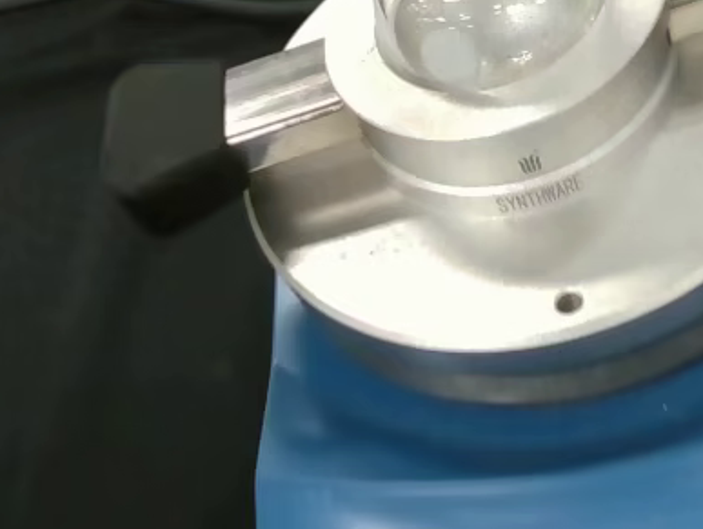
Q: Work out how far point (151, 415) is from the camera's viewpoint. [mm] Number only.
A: 380
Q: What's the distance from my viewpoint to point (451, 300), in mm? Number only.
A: 275
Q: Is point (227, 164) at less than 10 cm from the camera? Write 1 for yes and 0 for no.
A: 0
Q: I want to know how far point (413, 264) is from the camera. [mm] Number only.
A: 284
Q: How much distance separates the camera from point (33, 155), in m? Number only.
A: 0.478
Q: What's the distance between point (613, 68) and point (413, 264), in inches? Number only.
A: 2.9
